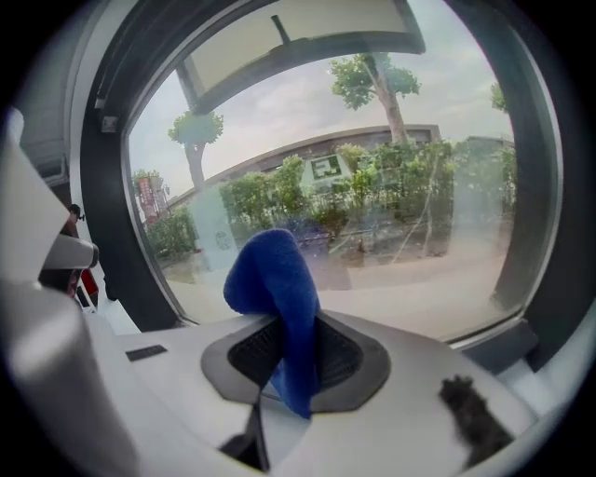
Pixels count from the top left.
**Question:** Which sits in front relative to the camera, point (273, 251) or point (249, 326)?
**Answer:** point (249, 326)

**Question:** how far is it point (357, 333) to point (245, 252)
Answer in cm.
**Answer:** 9.0 centimetres

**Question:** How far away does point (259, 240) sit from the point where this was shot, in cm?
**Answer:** 10.1 centimetres

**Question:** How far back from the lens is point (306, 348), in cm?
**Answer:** 8.2 centimetres

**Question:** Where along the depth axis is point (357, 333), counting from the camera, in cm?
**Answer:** 6.2 centimetres

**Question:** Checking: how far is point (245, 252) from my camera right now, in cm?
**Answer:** 10.2 centimetres

